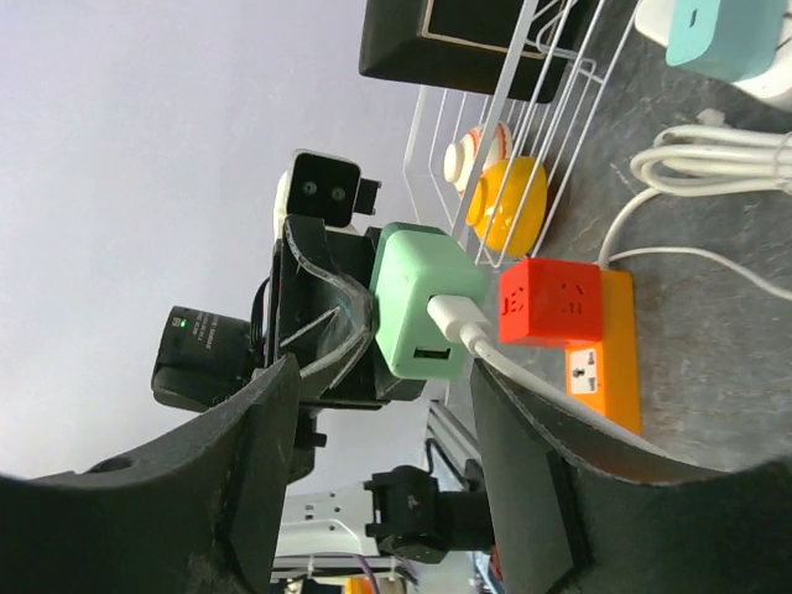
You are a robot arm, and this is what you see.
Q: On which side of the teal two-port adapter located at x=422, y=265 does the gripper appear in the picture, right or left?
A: left
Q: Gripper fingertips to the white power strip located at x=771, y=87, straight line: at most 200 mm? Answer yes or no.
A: no
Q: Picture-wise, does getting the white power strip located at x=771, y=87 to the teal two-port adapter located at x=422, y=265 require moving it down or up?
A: down
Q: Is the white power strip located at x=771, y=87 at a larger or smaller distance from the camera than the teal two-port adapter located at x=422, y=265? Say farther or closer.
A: farther
